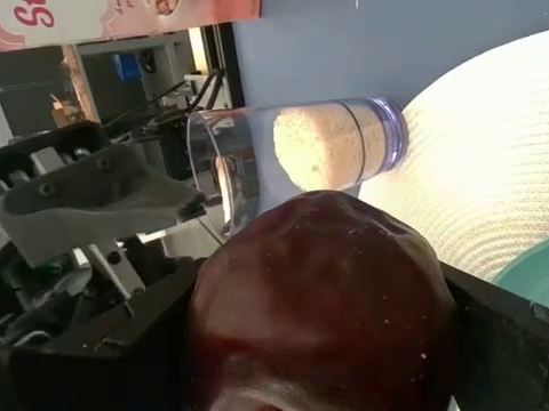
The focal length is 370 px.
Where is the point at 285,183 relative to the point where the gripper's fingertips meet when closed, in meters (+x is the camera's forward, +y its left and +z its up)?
(0.125, 0.004, 0.033)

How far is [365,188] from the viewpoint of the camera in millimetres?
335

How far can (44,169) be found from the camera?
6.21 inches

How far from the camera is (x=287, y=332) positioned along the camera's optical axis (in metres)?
0.063

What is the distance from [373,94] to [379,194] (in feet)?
0.277

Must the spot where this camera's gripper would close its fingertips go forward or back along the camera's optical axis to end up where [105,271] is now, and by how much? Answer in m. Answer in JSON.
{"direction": "forward", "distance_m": 0.061}

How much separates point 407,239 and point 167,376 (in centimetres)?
5.6

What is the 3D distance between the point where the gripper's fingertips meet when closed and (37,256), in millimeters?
106

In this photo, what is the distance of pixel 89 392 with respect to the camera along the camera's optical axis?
0.049 m

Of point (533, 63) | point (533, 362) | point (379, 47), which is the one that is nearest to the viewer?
point (533, 362)

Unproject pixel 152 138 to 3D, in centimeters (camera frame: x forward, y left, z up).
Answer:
(47.8, 15.8, 8.6)

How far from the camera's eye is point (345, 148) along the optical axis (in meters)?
0.242

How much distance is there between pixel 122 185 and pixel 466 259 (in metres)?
0.228

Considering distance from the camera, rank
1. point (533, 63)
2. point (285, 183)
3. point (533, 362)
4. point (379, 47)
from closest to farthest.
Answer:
point (533, 362), point (533, 63), point (285, 183), point (379, 47)

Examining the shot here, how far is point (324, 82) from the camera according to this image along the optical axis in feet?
1.118

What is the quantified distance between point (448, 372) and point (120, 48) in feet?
12.134

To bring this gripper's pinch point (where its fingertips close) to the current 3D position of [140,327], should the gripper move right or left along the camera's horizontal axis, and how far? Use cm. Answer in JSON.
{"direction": "left", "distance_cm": 3.4}

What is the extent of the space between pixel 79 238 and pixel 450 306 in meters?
0.121

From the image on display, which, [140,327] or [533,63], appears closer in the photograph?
[140,327]

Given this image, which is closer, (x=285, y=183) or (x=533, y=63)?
(x=533, y=63)

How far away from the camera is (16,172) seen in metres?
0.157

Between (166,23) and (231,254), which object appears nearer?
(231,254)

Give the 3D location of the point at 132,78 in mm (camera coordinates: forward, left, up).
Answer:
(3247, 1255, 1123)

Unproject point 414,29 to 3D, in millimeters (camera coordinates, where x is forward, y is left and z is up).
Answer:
(238, -91, 114)

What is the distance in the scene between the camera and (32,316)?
165 mm

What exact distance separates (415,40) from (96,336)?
25.3 centimetres

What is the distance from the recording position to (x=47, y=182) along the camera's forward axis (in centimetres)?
14.5
